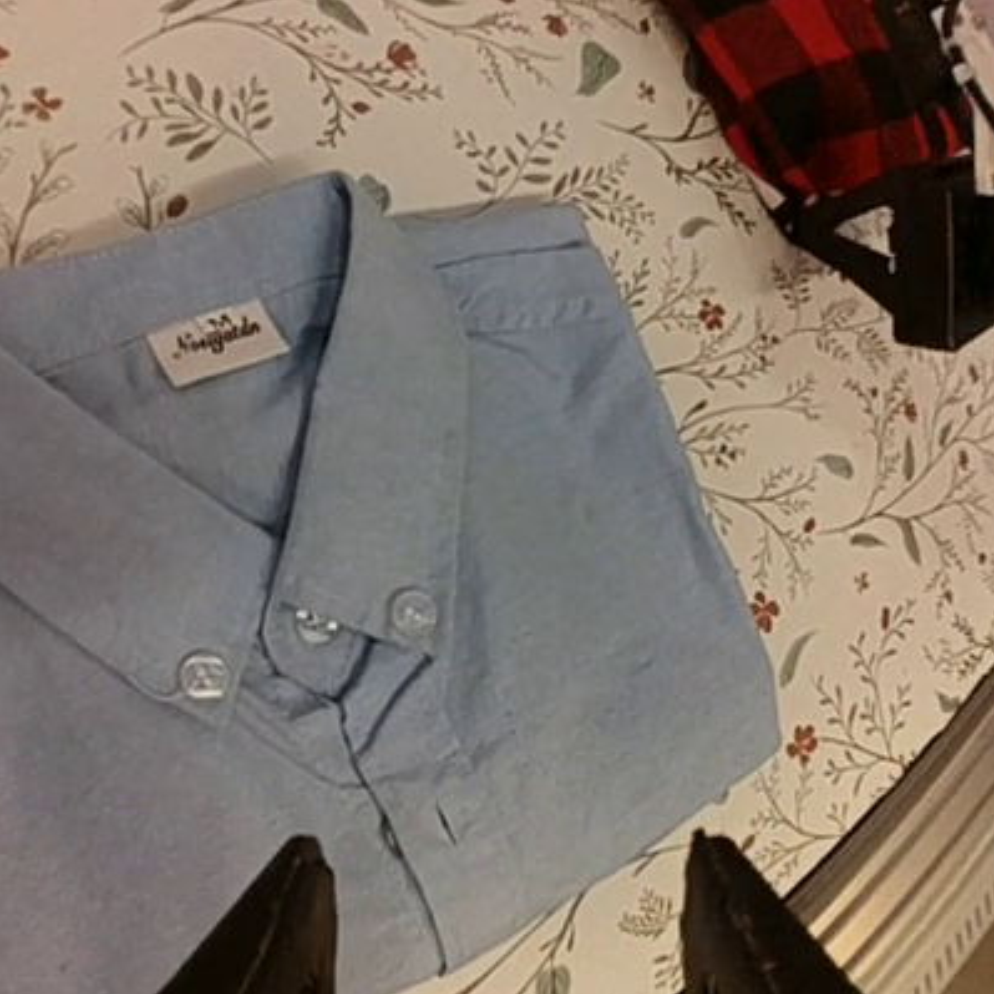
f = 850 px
Give the up/down error between the gripper's forward axis and the red-and-black plaid shirt at (790, 8), measured in the wrist camera view. No need to be exact. Spell it out. -> one hundred twenty millimetres up
Work out how far left or right the red-and-black plaid shirt at (790, 8) is from the claw. No need to be exact. Spell it out. -> one hundred twenty-six millimetres right
How deep is the red-and-black plaid shirt at (790, 8) relative to the fingertips, in the gripper's pointing direction? No need to be exact. Spell it out. -> three hundred twenty-four millimetres
